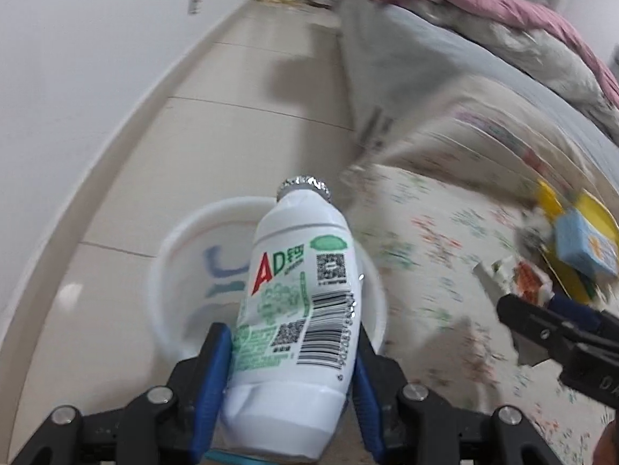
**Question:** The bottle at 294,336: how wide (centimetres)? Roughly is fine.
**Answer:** 4

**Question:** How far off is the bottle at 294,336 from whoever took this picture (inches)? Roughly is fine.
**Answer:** 4

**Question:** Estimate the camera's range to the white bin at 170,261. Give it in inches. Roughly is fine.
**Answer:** 10

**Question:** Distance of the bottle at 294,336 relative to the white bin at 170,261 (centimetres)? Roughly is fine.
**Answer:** 18

